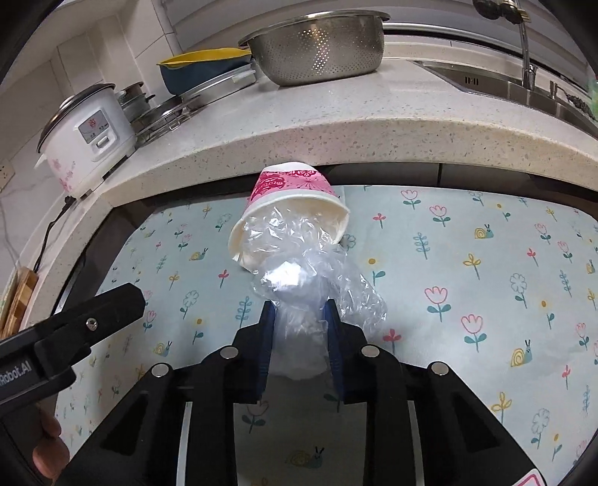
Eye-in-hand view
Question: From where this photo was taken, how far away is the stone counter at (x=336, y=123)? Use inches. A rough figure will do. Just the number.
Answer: 6

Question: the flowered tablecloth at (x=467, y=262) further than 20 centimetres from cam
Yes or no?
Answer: no

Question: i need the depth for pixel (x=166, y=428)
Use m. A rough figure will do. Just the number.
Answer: 0.04

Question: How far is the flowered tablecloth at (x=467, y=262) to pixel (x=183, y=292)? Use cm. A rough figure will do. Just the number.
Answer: 23

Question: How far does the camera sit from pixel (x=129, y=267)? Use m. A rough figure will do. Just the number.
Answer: 0.24

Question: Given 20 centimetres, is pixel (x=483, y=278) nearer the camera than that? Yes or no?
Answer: yes

